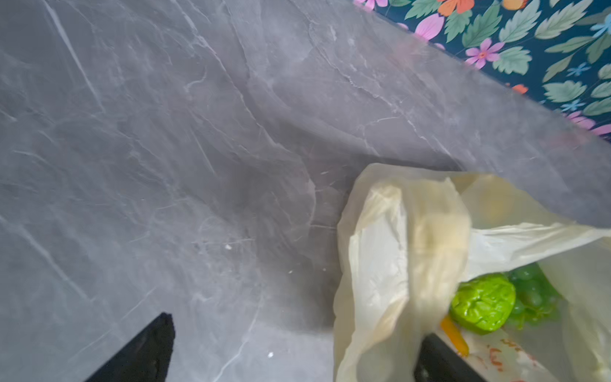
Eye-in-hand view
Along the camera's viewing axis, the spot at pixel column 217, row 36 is 29.8 centimetres out.
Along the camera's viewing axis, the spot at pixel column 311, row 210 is 28.8 centimetres out.
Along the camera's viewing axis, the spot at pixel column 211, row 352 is 22.0 centimetres out.
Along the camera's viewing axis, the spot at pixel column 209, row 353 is 21.8 centimetres out.
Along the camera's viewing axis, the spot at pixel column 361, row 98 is 35.8 centimetres out.
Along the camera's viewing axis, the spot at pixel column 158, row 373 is 7.8 centimetres out.
